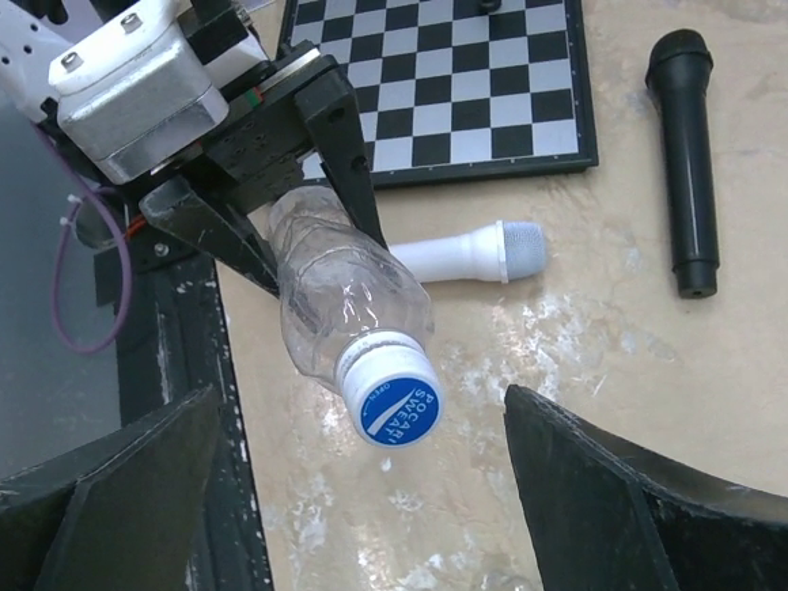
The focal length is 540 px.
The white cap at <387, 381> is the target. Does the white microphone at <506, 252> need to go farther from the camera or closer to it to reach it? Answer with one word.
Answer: Closer.
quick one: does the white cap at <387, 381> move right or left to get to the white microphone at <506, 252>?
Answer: Right.
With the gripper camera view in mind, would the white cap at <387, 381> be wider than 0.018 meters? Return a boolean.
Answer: True
